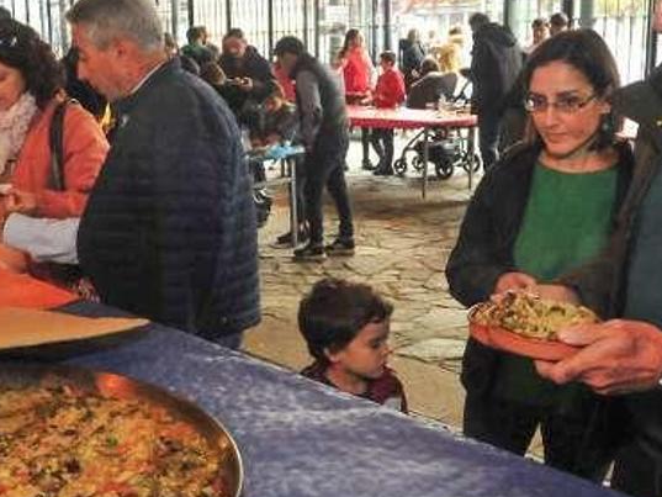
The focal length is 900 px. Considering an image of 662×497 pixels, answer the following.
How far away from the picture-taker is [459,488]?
1326 mm

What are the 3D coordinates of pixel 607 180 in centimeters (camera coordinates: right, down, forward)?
(68, -17, 238)

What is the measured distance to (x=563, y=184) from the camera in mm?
2411

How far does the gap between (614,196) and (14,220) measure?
1.68 m

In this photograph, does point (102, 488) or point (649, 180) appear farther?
point (649, 180)

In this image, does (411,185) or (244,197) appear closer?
(244,197)

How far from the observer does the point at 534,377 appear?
93.8 inches

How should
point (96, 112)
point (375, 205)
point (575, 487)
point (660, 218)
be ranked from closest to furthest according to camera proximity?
point (575, 487) → point (660, 218) → point (96, 112) → point (375, 205)

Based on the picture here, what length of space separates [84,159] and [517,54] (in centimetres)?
717

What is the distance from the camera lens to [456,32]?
12.7m

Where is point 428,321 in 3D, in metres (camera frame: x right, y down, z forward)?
(0.55, 0.42, 5.36)

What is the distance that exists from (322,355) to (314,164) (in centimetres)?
454

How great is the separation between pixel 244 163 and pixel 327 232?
528 centimetres

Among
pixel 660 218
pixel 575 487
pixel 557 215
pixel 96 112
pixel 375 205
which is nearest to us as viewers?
pixel 575 487

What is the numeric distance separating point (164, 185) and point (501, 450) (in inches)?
51.8

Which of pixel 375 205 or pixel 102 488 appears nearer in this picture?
pixel 102 488

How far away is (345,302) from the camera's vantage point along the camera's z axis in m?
2.69

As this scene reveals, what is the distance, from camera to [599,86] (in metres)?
2.38

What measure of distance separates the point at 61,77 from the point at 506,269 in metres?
1.63

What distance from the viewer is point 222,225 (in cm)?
255

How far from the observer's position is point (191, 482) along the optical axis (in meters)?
1.33

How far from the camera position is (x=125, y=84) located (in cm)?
254

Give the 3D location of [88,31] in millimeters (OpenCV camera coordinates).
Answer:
(-703, -630, 2531)
